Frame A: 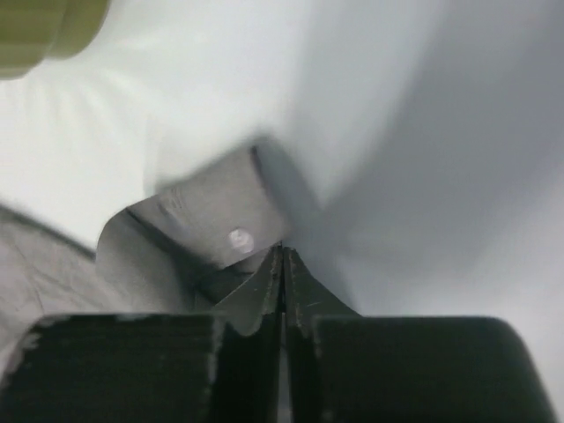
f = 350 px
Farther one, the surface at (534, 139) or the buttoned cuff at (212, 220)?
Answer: the buttoned cuff at (212, 220)
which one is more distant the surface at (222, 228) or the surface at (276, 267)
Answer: the surface at (222, 228)
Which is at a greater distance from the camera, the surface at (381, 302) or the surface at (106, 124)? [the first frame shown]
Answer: the surface at (106, 124)
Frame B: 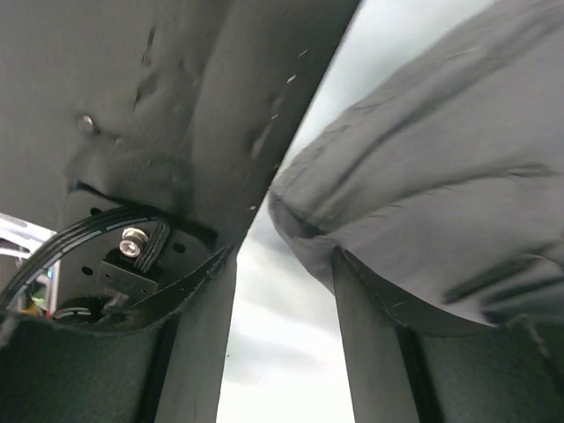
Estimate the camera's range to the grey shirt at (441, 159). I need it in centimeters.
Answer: about 13.6 cm
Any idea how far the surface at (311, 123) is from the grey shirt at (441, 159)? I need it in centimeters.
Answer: about 5.5 cm
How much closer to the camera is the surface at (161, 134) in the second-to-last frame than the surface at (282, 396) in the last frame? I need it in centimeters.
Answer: 8.2 cm
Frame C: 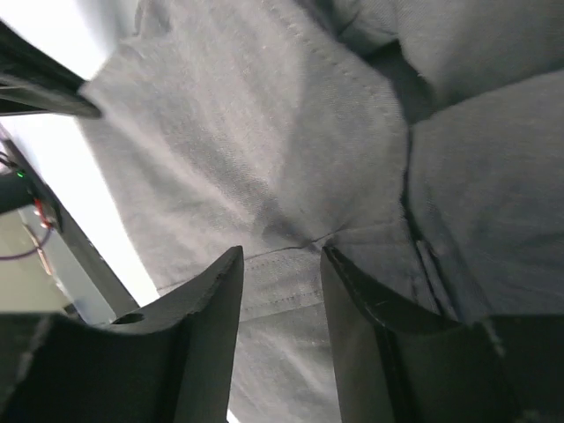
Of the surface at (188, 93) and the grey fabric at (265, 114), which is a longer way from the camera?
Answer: the surface at (188, 93)
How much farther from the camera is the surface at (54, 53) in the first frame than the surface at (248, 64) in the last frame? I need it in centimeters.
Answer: 2.2 cm
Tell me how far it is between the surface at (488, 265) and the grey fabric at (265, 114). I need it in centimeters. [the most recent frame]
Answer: about 10.0 cm
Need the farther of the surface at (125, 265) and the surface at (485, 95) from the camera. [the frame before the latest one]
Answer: the surface at (125, 265)
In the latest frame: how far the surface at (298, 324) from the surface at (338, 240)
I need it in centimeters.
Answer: about 5.4 cm
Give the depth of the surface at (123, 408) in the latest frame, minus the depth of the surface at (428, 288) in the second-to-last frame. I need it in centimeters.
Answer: -11.5 cm
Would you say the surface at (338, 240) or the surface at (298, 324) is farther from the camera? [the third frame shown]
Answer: the surface at (298, 324)
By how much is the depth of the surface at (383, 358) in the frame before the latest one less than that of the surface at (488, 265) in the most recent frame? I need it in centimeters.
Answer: 3.8 cm
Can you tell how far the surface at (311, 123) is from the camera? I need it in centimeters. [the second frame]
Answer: about 14.6 cm
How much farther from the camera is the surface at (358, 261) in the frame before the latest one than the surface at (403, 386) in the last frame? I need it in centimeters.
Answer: 6.5 cm
